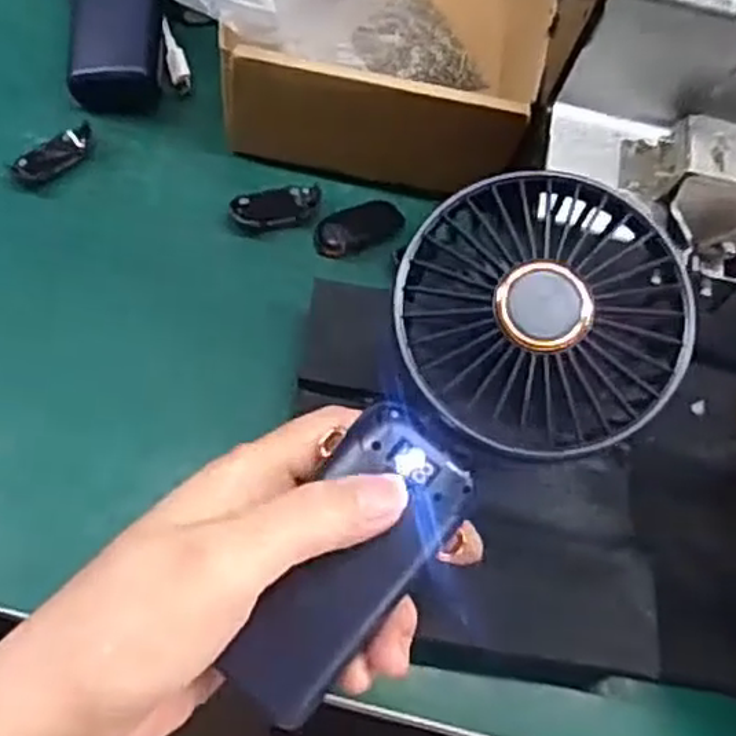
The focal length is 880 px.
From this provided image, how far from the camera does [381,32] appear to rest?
1.417 ft

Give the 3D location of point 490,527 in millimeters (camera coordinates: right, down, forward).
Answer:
(44, 59, 339)

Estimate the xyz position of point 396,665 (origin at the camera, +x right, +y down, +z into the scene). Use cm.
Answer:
(0.7, 8.6, 26.5)

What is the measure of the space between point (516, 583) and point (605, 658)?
0.125ft

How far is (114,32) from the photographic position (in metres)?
0.409

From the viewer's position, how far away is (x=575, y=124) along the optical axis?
1.161 feet

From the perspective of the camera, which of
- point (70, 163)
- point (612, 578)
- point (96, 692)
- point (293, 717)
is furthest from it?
point (70, 163)

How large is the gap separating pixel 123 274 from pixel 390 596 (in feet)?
0.645

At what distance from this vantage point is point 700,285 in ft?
1.158

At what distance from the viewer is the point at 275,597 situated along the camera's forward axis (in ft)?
0.818

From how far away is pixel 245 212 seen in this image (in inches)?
15.84

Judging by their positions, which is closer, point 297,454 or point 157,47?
point 297,454

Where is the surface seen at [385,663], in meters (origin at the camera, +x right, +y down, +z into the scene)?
(0.004, 0.086, 0.266)

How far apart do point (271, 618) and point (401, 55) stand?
292 millimetres

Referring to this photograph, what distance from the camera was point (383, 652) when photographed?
10.52 inches

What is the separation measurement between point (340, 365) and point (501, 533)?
87 millimetres

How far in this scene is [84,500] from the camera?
13.29 inches

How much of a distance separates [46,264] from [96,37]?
11.8 centimetres

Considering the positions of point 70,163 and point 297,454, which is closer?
point 297,454

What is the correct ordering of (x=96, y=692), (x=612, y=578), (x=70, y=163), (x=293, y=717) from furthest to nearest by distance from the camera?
1. (x=70, y=163)
2. (x=612, y=578)
3. (x=293, y=717)
4. (x=96, y=692)

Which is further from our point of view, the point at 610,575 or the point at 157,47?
the point at 157,47

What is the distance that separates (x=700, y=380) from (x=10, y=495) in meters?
0.291

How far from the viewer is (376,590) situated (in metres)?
0.261
